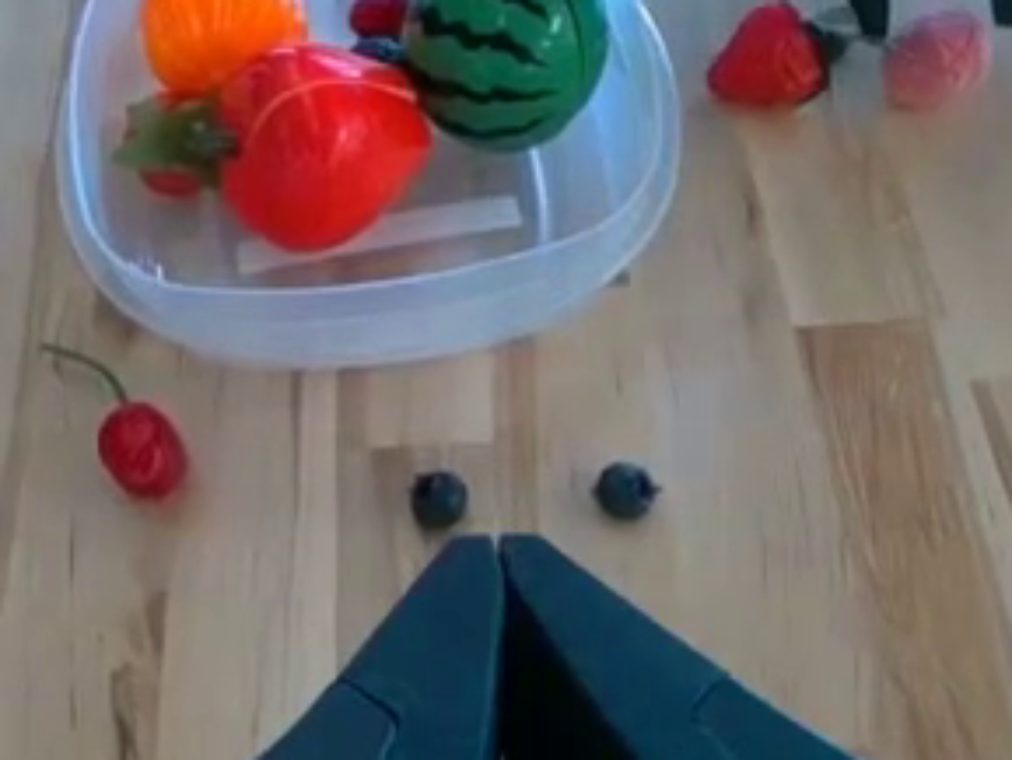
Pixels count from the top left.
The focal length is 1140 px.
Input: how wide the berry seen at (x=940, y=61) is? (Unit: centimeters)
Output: 3.4 centimeters
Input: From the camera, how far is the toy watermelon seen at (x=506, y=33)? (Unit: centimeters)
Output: 31.7 centimeters
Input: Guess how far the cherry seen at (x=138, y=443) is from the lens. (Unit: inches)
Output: 12.0 inches
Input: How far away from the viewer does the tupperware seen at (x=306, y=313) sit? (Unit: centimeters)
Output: 32.2 centimeters
